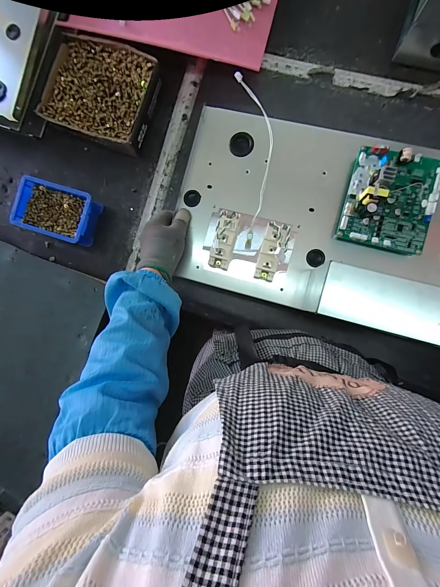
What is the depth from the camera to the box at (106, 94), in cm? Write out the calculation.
Edges: (49, 71), (153, 110)
Real span across the line of sight ~ 22.1 cm
Span in pixels = sqrt((153 - 49)**2 + (110 - 71)**2) = 111 px
Focal length ~ 270 px
Depth = focal length * real span / span in pixels = 270 * 22.1 / 111 = 53.8 cm
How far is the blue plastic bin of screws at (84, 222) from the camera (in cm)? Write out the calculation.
Edges: (14, 198), (97, 223)
Real span across the line of sight ~ 17.6 cm
Span in pixels = sqrt((97 - 14)**2 + (223 - 198)**2) = 87 px
Depth = focal length * real span / span in pixels = 270 * 17.6 / 87 = 54.6 cm
